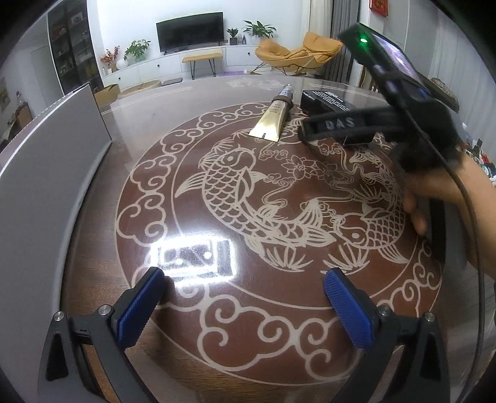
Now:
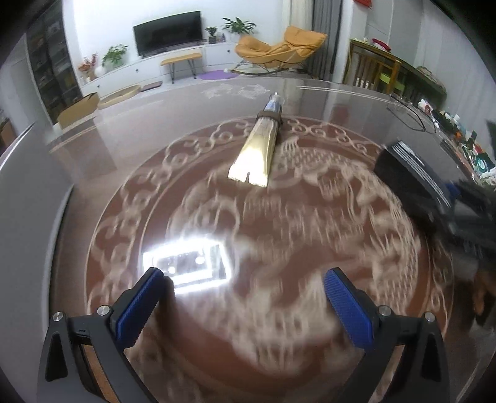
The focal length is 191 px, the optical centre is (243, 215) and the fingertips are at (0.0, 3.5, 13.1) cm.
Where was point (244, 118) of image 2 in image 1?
[262, 102]
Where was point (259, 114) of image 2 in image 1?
[274, 98]
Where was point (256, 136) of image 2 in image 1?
[271, 112]
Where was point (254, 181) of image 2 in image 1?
[268, 138]
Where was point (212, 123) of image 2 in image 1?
[236, 103]
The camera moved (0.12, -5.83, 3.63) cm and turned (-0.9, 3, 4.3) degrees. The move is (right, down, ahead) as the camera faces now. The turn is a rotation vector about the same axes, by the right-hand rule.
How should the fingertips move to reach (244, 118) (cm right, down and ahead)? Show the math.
In image 1: (262, 102)
Lens distortion: too large to triangulate
Depth ≈ 22.1 cm
Right of the camera ≈ 0.0 cm
Down from the camera ≈ -12.4 cm
From the fingertips = (right, down, depth) - fingertips = (0.0, -12.4, 22.1) - (0.0, 3.5, 13.1) = (0.0, -15.9, 9.0) cm
Is that point where the fingertips would close? no
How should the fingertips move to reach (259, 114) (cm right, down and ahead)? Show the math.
In image 1: (274, 98)
Lens distortion: too large to triangulate
Depth ≈ 19.4 cm
Right of the camera ≈ 1.8 cm
Down from the camera ≈ -11.4 cm
From the fingertips = (right, down, depth) - fingertips = (1.8, -11.4, 19.4) - (0.0, 3.5, 13.1) = (1.8, -14.9, 6.3) cm
Is that point where the fingertips would close? no
